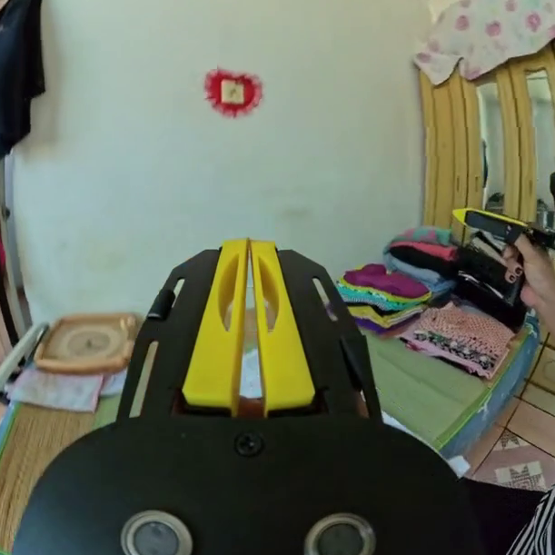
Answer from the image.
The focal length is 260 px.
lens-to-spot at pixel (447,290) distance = 164 cm.
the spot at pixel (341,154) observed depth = 164 cm.
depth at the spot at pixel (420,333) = 129 cm.
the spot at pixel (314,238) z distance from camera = 179 cm.
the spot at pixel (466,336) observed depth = 109 cm.
